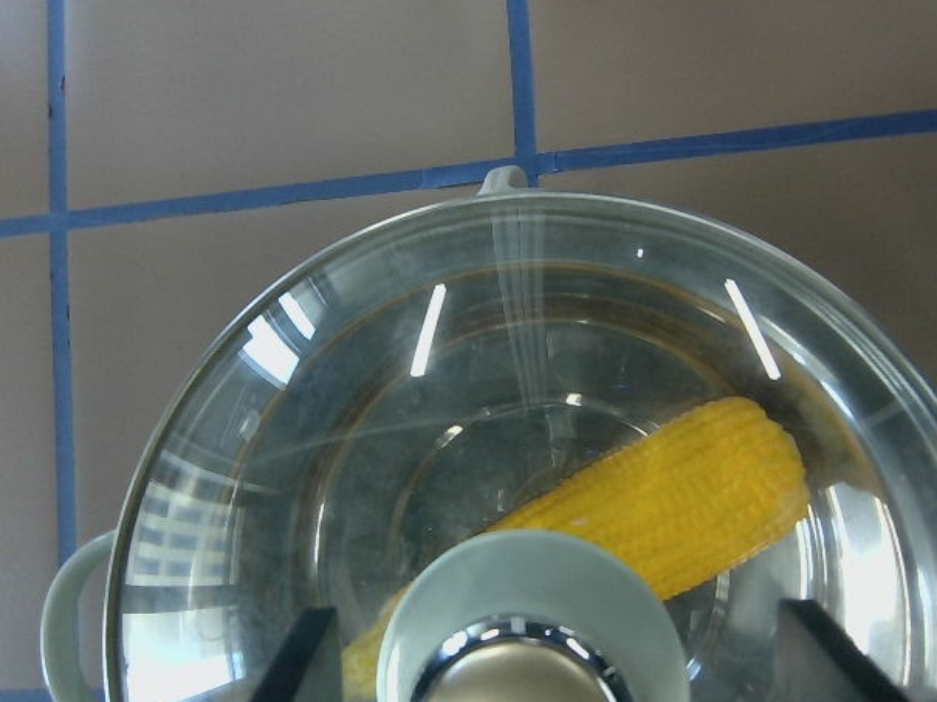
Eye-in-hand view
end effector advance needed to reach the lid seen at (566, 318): 9.9 cm
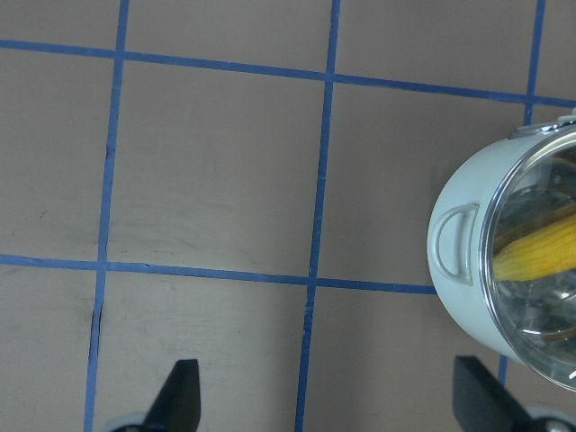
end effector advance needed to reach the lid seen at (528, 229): 29.0 cm
